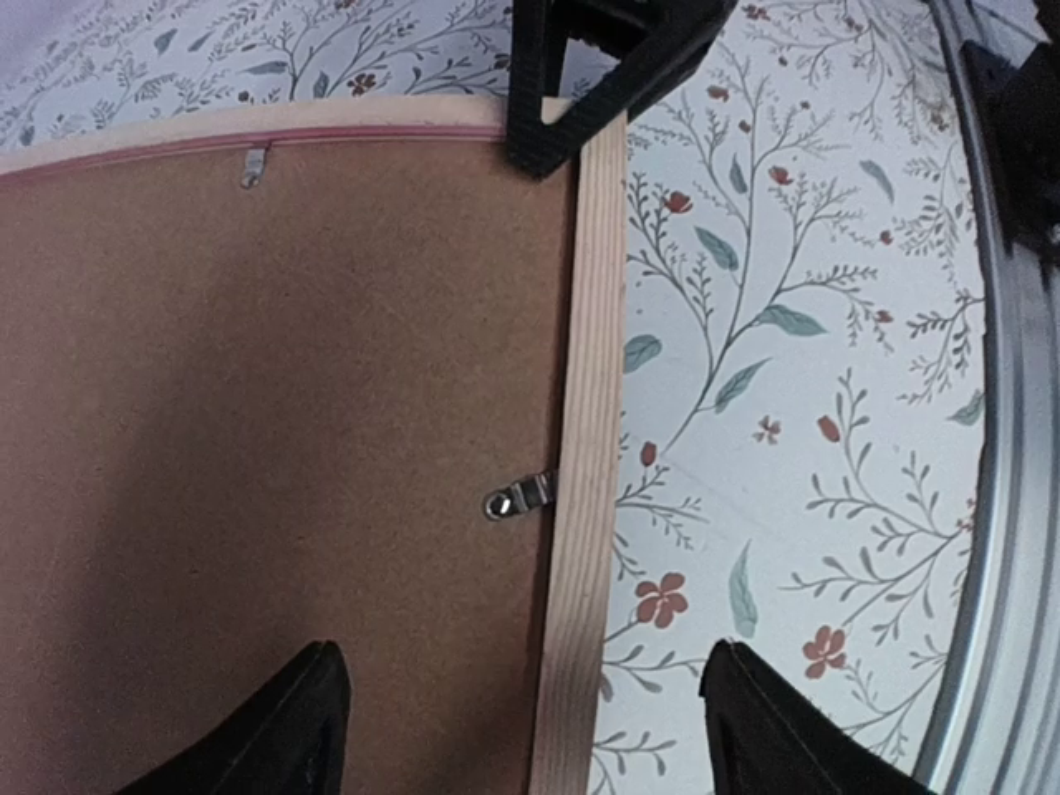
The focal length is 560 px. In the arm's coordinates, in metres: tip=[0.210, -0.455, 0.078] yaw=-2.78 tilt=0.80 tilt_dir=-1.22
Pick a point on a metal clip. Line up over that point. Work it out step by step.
Metal clip: pixel (532, 492)
Going straight down, the gripper lands at: (524, 648)
Error right in the picture ≈ 0.002 m
Error up in the picture ≈ 0.041 m
Picture right, in the arm's axes = (cos(yaw), sin(yaw)) = (cos(-2.78), sin(-2.78)) = (-0.935, -0.354)
Picture up, in the arm's axes = (-sin(yaw), cos(yaw)) = (0.354, -0.935)
Move = error right × picture right + error up × picture up = 0.002 × (-0.935, -0.354) + 0.041 × (0.354, -0.935) = (0.013, -0.039) m
Goal = tip + move = (0.210, -0.455) + (0.013, -0.039) = (0.223, -0.494) m
Length of the move = √(0.013² + (-0.039)²) = 0.041 m
Lined up before moving (within 0.02 m)? 0.041 ≥ 0.02, so no
